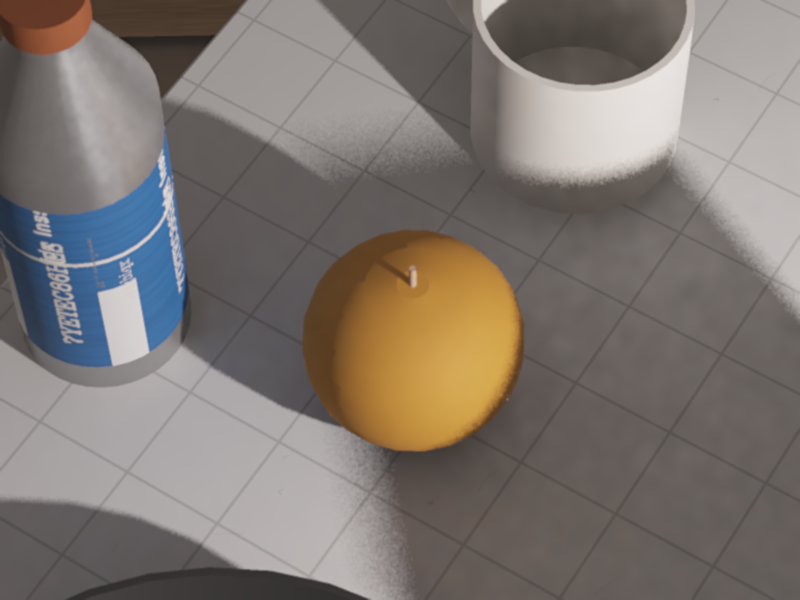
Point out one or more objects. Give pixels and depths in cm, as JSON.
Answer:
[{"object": "bottle", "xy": [87, 198], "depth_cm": 84.5}]

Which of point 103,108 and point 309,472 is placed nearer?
point 103,108

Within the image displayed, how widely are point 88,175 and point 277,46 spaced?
0.710ft

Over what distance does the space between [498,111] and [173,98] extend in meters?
0.145

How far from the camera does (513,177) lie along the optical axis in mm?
983

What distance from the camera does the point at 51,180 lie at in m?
0.835

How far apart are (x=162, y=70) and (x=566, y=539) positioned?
1253 mm

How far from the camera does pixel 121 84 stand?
833 millimetres

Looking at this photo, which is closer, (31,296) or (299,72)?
(31,296)

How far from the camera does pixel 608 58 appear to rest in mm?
1025

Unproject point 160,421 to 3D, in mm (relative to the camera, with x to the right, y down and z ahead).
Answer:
(-90, 45, 939)

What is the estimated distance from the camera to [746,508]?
3.007 ft

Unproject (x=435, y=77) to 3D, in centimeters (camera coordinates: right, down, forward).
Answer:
(1.5, -9.1, 102.6)

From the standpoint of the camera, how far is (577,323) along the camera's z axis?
0.961 m

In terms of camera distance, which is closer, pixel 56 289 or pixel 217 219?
pixel 56 289

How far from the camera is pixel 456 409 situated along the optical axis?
2.902ft

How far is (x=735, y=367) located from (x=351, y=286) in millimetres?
160

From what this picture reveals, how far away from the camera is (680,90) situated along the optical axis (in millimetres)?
961
